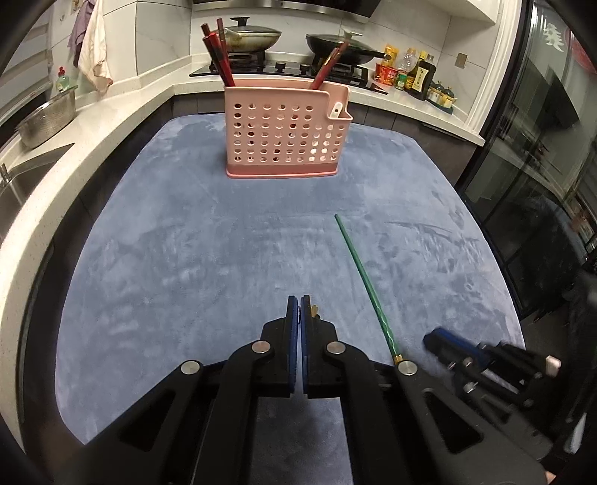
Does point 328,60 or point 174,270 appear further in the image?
point 328,60

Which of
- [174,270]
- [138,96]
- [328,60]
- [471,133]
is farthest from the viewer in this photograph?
[471,133]

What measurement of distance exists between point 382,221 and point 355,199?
0.180ft

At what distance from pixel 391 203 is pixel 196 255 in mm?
305

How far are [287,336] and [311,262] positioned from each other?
17.5cm

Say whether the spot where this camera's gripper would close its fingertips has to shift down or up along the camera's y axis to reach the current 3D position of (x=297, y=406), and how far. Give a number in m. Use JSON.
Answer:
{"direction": "down", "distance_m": 0.113}

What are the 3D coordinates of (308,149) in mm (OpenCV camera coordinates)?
(14, -139, 326)

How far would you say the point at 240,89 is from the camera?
0.23m

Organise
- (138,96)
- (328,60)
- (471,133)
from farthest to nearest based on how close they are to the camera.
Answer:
1. (471,133)
2. (138,96)
3. (328,60)

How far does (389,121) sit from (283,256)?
75.3 cm

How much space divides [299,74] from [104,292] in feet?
2.83

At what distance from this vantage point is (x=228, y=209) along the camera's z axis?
29.8 cm

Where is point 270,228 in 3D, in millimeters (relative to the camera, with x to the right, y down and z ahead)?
(-35, -17, 286)

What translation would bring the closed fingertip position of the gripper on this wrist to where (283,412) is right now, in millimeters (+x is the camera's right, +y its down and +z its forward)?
(-14, 117, 33)

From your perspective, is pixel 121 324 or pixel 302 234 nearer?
pixel 121 324

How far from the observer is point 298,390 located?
0.584 feet

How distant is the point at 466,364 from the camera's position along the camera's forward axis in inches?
4.23

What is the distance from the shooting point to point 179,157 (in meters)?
0.36

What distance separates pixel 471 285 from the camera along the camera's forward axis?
275mm

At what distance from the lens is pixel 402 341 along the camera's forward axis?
0.22 m

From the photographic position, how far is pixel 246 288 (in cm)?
23.3

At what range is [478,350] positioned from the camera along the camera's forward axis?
0.12m

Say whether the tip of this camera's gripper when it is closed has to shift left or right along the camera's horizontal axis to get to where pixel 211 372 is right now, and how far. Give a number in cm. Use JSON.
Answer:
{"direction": "left", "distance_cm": 3.2}

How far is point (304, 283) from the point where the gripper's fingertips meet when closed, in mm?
118

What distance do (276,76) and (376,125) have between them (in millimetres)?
406

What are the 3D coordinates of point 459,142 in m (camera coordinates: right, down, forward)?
(0.733, -0.455, 0.786)
